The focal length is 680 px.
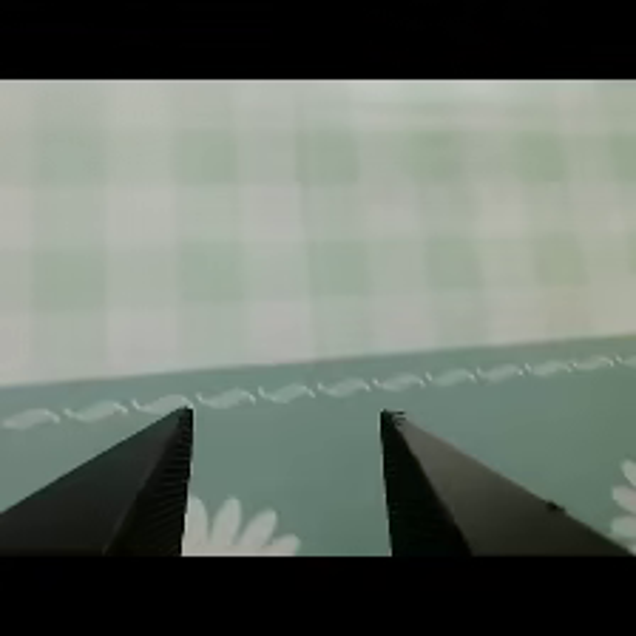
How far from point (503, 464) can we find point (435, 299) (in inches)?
4.26

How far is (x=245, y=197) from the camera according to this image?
40.9cm

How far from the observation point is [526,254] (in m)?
0.45

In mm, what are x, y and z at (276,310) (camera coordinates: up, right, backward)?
(11, -11, -397)

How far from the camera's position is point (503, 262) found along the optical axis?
1.459 feet

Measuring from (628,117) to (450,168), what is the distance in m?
0.16

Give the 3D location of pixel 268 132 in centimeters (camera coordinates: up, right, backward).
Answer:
(12.2, -1.7, -42.3)

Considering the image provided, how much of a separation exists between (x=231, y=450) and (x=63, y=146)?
0.645ft

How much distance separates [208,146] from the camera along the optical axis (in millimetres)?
411

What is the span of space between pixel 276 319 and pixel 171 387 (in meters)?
0.07

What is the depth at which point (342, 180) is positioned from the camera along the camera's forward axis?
42.8cm

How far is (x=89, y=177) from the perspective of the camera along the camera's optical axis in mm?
388

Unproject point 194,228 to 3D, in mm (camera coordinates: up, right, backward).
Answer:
(59, -59, -397)

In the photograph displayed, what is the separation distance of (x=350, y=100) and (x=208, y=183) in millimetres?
113

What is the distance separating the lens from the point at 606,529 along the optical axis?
1.379 ft

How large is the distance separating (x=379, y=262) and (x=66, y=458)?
213 mm

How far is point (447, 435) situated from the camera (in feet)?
1.33

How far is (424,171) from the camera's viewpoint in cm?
44.5
